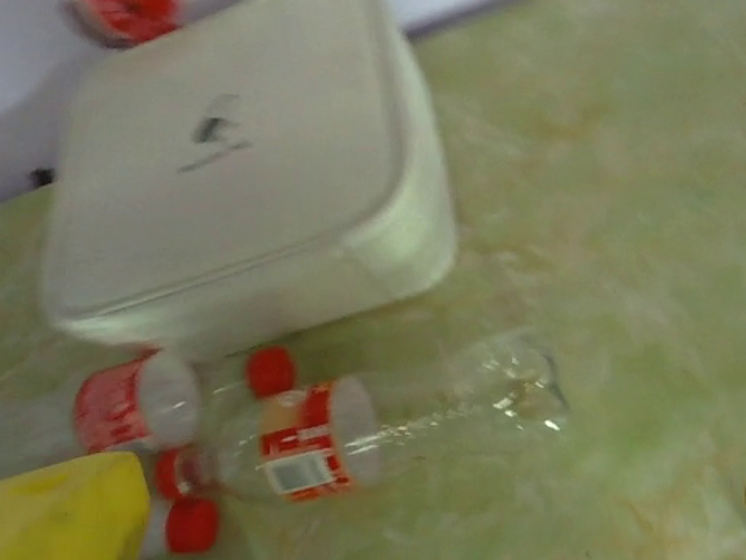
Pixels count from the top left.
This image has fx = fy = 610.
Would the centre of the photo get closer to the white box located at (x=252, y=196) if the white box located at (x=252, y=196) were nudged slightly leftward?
no

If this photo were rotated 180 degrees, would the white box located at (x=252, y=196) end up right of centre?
yes

